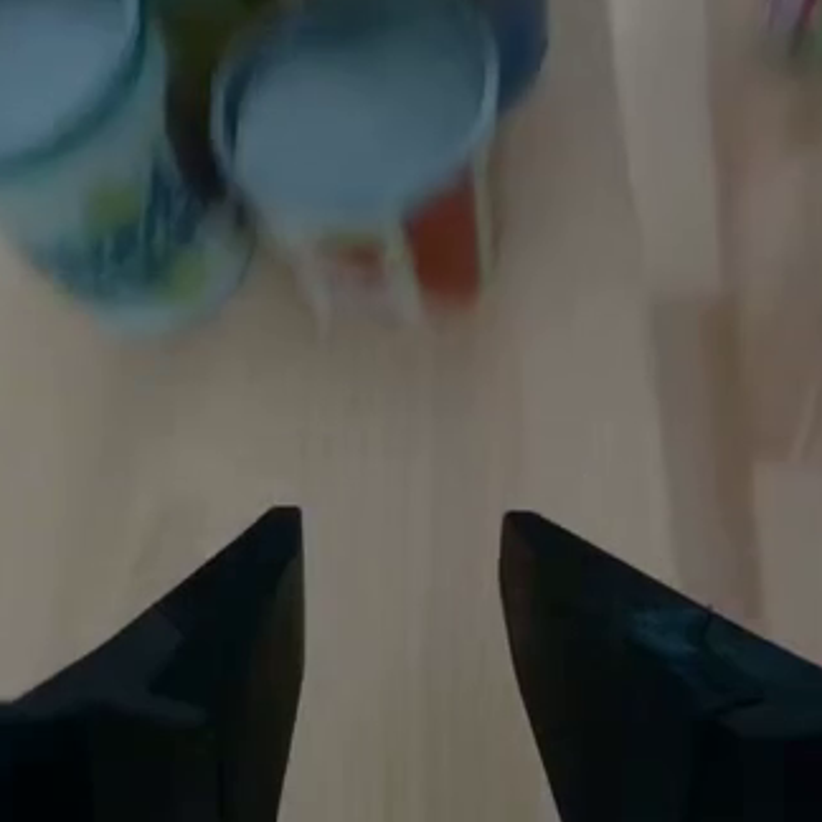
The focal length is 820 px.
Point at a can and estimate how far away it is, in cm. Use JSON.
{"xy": [356, 92], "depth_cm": 18.8}
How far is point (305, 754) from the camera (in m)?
0.191
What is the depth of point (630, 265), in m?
0.215
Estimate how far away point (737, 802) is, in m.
0.057
